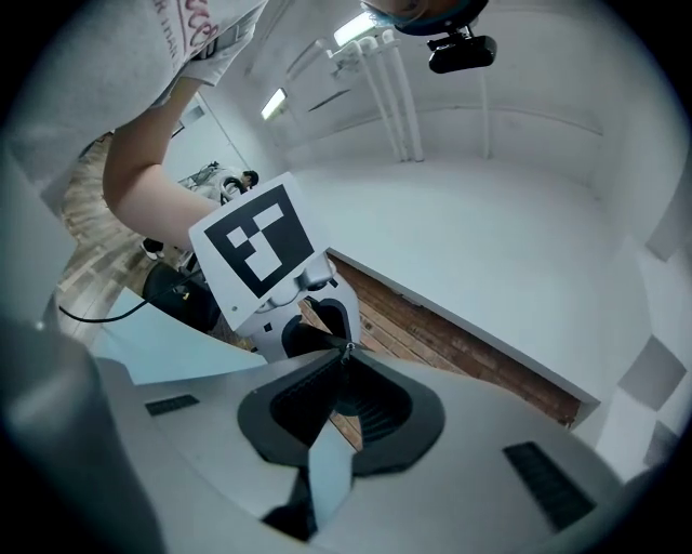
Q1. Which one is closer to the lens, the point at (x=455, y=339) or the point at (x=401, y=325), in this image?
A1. The point at (x=455, y=339), by the look of it.

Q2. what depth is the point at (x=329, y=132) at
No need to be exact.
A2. It's about 2211mm away.

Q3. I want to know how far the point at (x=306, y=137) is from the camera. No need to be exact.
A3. It's 2599mm away.

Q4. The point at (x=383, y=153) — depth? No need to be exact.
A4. 1923mm or so.

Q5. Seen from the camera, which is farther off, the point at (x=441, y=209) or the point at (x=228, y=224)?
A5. The point at (x=441, y=209) is farther.

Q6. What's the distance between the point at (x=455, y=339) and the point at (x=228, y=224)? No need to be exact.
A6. Just about 816mm.

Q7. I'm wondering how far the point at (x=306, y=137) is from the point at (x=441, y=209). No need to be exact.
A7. 3080mm

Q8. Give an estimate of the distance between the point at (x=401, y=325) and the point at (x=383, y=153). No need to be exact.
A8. Straight line: 2237mm.

